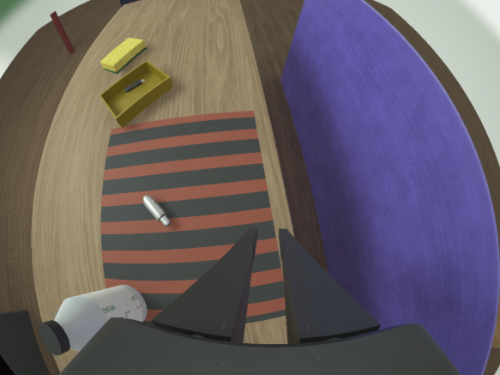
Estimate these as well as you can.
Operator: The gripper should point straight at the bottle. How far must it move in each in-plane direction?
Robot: 15.7 centimeters left, then 7.4 centimeters down
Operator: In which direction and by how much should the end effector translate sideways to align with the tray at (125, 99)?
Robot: 27.6 centimeters left
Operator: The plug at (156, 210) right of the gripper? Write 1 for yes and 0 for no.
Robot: 0
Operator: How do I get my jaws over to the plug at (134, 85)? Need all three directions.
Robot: 26.3 centimeters left, then 20.6 centimeters up, then 15.9 centimeters forward
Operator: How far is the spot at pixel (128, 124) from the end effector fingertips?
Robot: 30.5 centimeters
